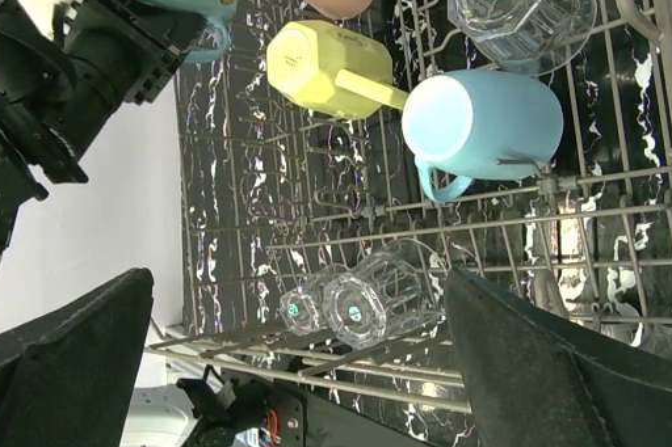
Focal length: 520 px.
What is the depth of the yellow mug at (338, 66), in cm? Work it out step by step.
Real size ≈ 7.6 cm
Endpoints: (322, 111), (352, 32)
Size in the image = √((352 − 322)² + (111 − 32)²) = 85 px
Depth = focal length × real size ÷ size in the image = 520 × 7.6 ÷ 85 = 46.5 cm
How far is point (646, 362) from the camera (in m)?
0.080
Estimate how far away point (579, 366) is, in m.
0.079
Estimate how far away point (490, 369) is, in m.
0.114
